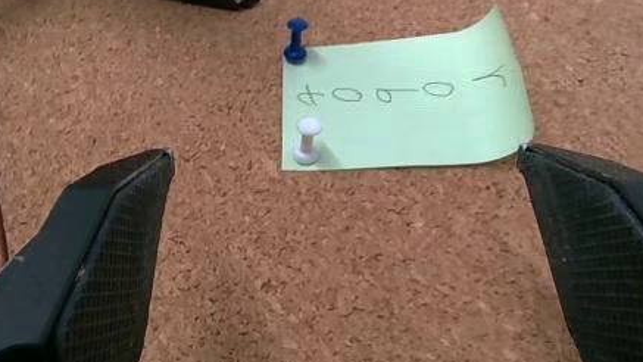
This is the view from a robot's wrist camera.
Input: In a 1x2 grid whose cells are indexed by decreasing x, which cell contains the green note, column 1 or column 0?
Output: column 0
Input: If the white pin had been mistakenly moved to exactly where the green note is, which way would it need to go back in the image, left or right?
Output: left
Input: If the gripper ignored the item closer to the image's top edge, which of the dark blue pushpin or the white pin would it pick?
Output: the white pin
